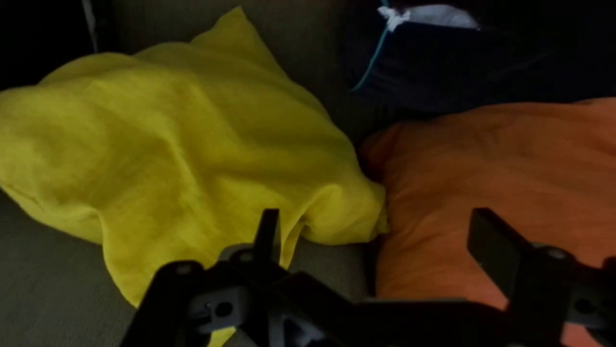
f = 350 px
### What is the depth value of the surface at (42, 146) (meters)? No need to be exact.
0.33

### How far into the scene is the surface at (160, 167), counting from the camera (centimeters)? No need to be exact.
36

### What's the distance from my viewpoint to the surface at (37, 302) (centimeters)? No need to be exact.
38

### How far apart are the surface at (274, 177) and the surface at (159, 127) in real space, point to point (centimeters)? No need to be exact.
13

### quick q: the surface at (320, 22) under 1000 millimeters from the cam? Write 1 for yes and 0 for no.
1

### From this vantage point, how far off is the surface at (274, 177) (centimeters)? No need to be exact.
37

